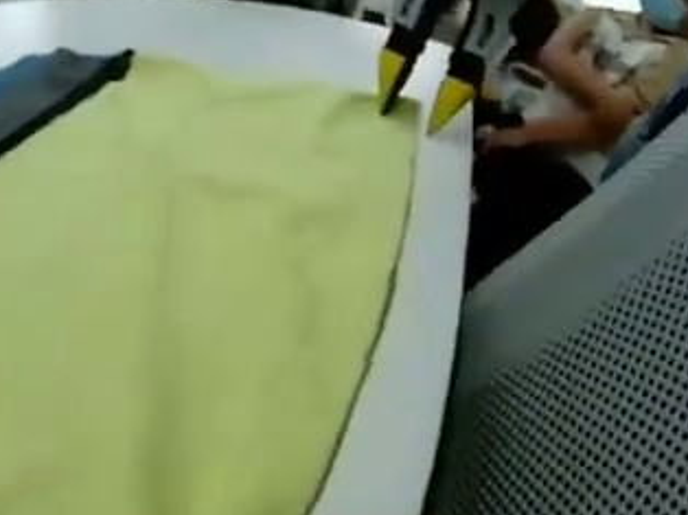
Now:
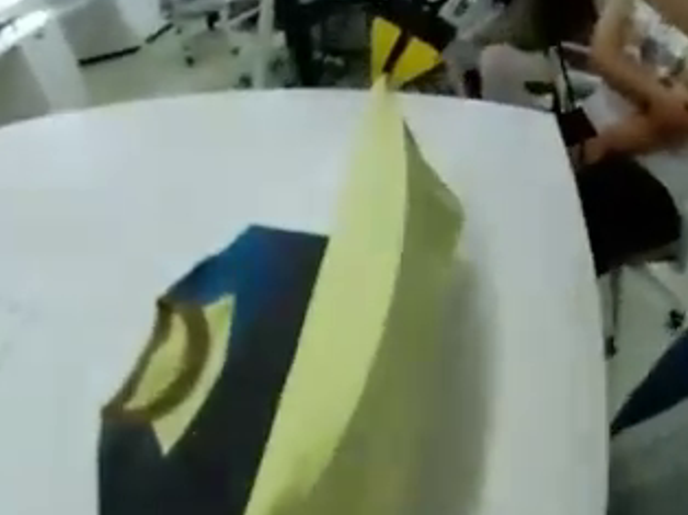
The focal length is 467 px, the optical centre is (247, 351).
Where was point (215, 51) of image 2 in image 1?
hidden
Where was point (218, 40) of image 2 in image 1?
hidden
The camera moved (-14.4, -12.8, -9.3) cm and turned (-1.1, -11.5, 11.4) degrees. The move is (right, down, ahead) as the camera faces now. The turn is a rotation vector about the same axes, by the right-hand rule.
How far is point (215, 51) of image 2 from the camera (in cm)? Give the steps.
Same point in image 1: hidden, so can't triangulate
Depth by eye: about 299.2 cm
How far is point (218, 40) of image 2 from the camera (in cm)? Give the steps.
Same point in image 1: hidden, so can't triangulate
Depth by eye: about 292.8 cm
